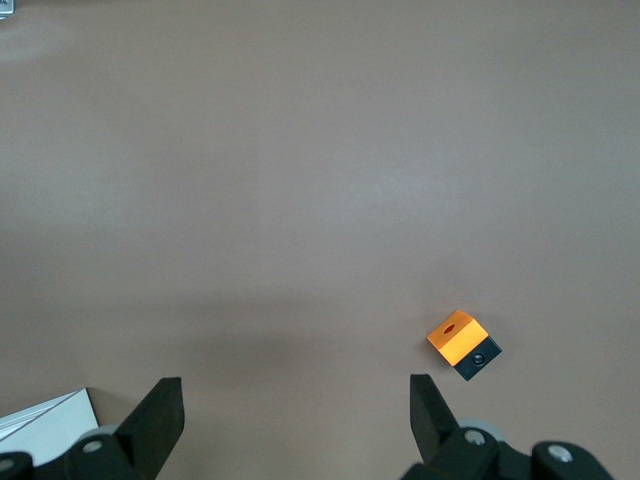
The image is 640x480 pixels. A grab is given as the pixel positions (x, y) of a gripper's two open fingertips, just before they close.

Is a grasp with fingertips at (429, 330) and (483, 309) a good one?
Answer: No

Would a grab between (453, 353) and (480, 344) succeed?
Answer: No

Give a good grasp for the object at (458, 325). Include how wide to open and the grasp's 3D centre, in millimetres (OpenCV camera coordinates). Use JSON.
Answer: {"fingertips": [[442, 364], [485, 325]], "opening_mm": 90, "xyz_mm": [221, 161, 602]}

